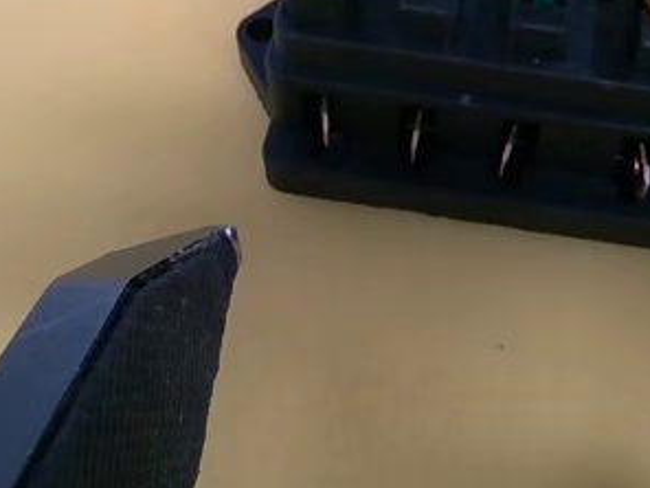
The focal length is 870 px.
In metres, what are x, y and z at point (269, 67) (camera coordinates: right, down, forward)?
(-0.008, -0.026, 0.128)

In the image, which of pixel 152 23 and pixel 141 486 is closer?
pixel 141 486

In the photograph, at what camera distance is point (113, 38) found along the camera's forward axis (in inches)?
6.20

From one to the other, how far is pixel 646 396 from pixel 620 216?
0.027 metres

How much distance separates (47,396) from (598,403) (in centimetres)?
8.0

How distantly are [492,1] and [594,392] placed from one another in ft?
0.190

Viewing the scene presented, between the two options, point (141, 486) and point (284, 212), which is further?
point (284, 212)

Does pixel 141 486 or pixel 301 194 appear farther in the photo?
pixel 301 194

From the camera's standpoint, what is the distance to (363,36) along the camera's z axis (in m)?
0.120

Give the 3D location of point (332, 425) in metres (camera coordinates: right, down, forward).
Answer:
(0.001, 0.025, 0.121)

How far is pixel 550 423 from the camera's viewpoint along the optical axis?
4.70 inches

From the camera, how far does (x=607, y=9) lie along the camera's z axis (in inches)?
4.74

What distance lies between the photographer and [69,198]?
0.143m

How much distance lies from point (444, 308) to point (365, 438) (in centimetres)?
2.3

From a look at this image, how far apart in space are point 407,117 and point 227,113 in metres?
0.036

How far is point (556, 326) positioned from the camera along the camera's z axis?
0.419ft

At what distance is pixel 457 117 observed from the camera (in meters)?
0.126

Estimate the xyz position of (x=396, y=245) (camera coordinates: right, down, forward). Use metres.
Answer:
(0.011, 0.000, 0.136)

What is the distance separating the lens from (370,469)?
11.8 cm

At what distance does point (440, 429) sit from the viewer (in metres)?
0.120
